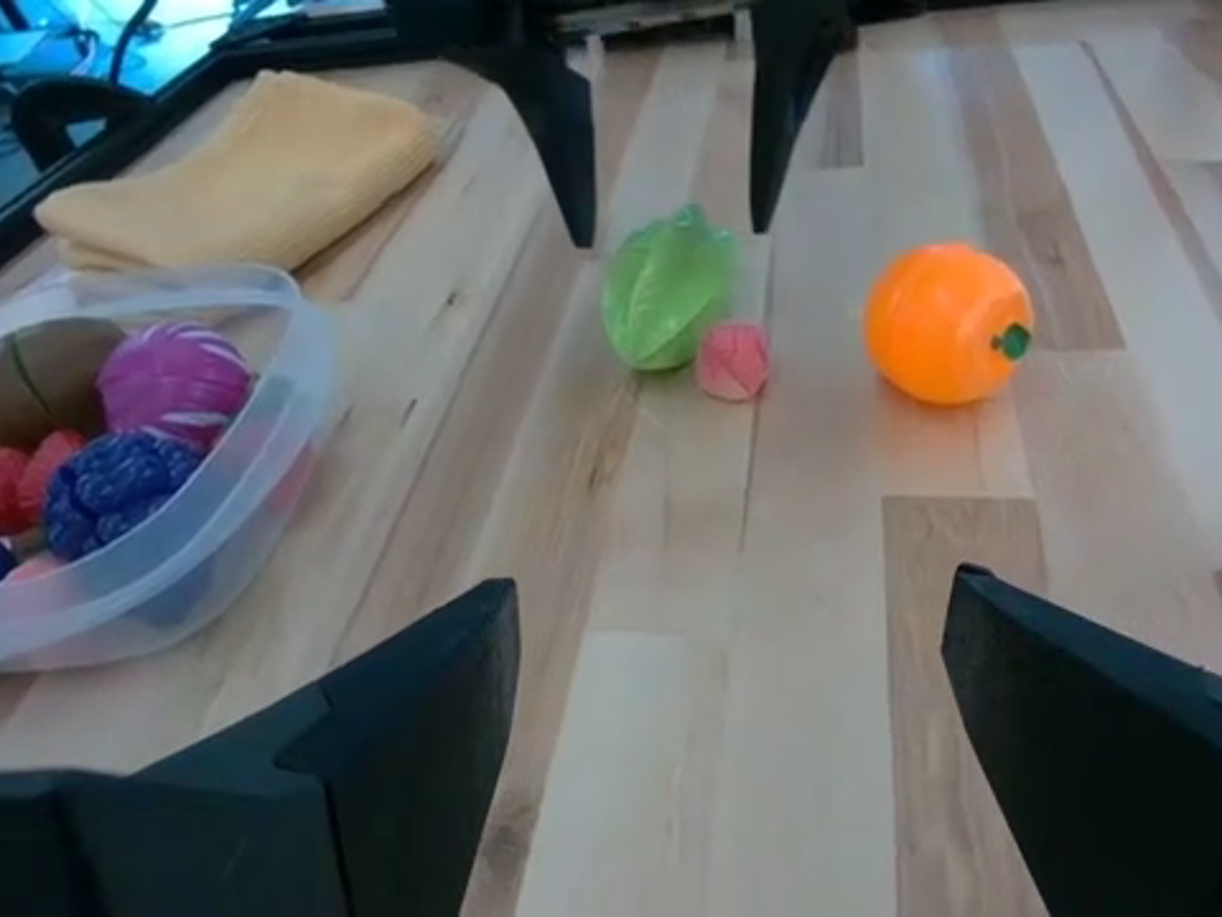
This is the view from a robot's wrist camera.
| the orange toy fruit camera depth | 27.0cm |
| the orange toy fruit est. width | 5.4cm |
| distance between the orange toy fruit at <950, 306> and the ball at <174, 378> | 26.9cm |
